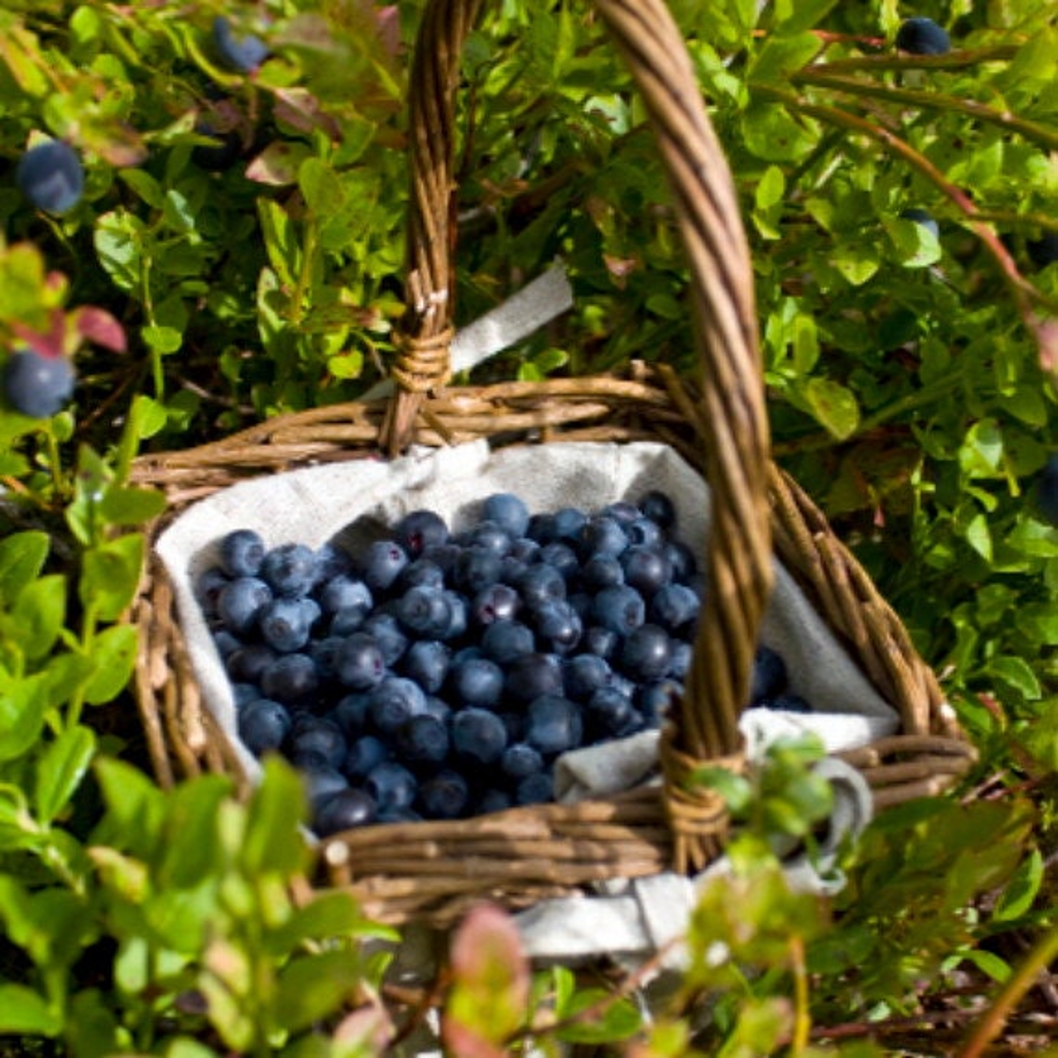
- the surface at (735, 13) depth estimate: 37.3 cm
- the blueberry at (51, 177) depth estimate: 31.2 cm
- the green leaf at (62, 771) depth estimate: 30.3 cm
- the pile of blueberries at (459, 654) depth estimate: 35.8 cm
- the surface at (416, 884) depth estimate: 29.3 cm
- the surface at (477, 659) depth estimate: 35.3 cm
